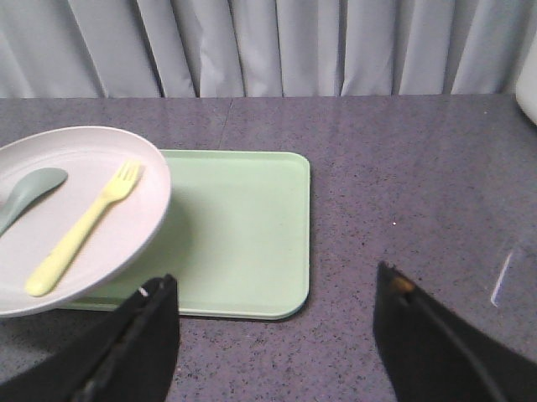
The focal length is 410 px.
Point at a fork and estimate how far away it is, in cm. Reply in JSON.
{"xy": [47, 274], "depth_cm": 36.3}
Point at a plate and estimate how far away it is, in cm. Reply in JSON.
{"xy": [88, 151], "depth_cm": 47.2}
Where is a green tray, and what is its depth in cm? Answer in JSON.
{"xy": [232, 239], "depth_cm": 45.2}
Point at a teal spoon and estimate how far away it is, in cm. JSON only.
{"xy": [45, 179], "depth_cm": 44.8}
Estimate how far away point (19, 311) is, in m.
0.303
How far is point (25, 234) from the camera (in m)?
0.414
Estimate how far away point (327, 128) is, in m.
0.644
